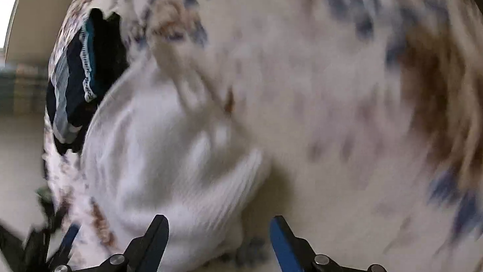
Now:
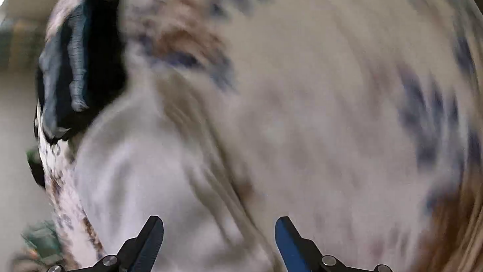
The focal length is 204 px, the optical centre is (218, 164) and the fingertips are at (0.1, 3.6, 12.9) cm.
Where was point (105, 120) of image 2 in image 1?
[111, 90]
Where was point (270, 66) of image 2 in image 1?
[231, 19]
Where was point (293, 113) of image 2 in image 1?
[253, 38]
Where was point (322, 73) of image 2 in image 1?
[267, 10]
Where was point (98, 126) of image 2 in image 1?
[106, 97]
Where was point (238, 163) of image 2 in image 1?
[221, 85]
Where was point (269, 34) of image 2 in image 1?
[225, 2]
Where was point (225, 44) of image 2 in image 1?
[198, 18]
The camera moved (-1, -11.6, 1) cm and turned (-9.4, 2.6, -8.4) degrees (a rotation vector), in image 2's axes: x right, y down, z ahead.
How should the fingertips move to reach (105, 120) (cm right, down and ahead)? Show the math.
Match in image 1: (111, 90)
Lens distortion: too large to triangulate
Depth ~ 21.9 cm
Right of the camera ~ -14.0 cm
Down from the camera ~ -5.4 cm
Offset = (right, down, depth) - fingertips = (-14.0, -5.4, 21.9) - (0.1, 3.6, 12.9) = (-14.1, -9.0, 9.0) cm
Would the fingertips close on that exact spot? no
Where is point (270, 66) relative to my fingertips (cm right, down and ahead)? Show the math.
Match in image 1: (231, 19)
Lens distortion: too large to triangulate
Depth ~ 15.7 cm
Right of the camera ~ 4.4 cm
Down from the camera ~ -8.5 cm
Offset = (right, down, depth) - fingertips = (4.4, -8.5, 15.7) - (0.1, 3.6, 12.9) = (4.3, -12.1, 2.8) cm
Would the fingertips close on that exact spot? no
